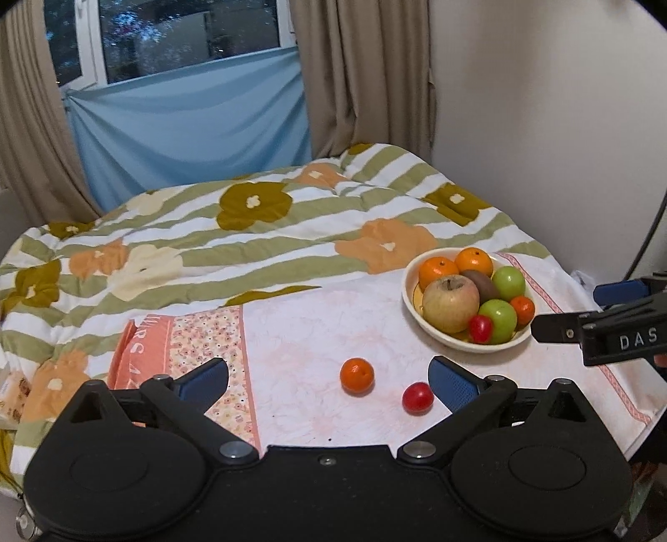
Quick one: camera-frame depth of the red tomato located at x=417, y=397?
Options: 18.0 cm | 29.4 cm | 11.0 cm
29.4 cm
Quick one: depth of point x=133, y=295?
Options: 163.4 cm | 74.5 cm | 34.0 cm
74.5 cm
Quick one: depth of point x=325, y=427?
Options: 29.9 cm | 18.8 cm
29.9 cm
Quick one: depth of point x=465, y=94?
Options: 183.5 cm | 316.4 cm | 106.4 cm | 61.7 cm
106.4 cm
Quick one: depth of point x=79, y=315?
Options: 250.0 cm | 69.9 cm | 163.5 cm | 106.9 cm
69.9 cm
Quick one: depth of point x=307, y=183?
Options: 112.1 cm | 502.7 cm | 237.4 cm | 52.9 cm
112.1 cm
